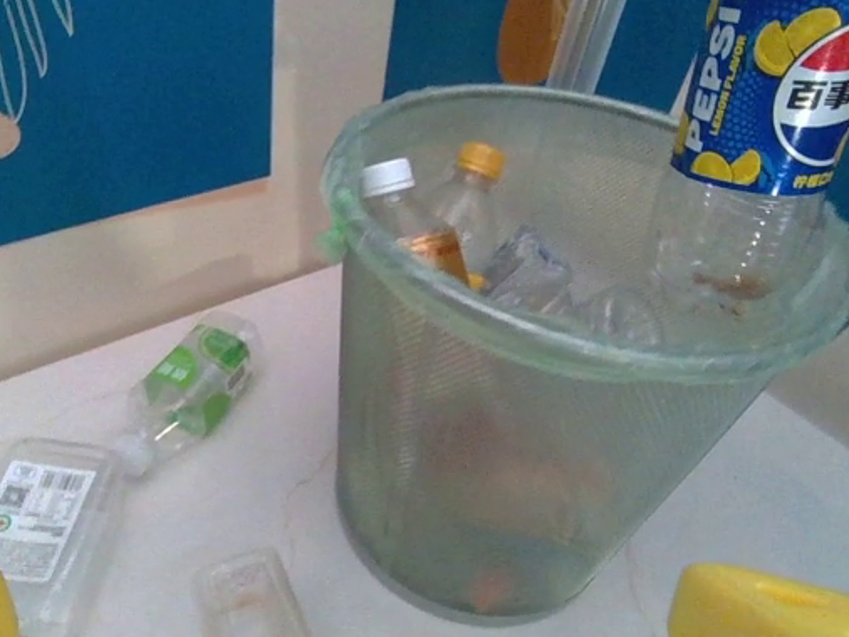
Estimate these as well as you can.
Query: Suppose two grippers wait at opposite side edges of the image. Which one, left or right, has the longer reach to the blue lemon Pepsi bottle at (779, 74)?
Result: left
Query: If the white cap at (135, 451) got shoved toward the blue lemon Pepsi bottle at (779, 74), would it move to the right from the camera's view?
Result: yes
Query: Seen from the wrist camera, should the robot steer its gripper left or right to retreat from the white cap at (135, 451)?
Result: right
Query: If rows were numbered upward starting from the bottom edge, which of the blue lemon Pepsi bottle at (779, 74) or the white cap at (135, 451) would be in a higher-numbered row?
Result: the blue lemon Pepsi bottle
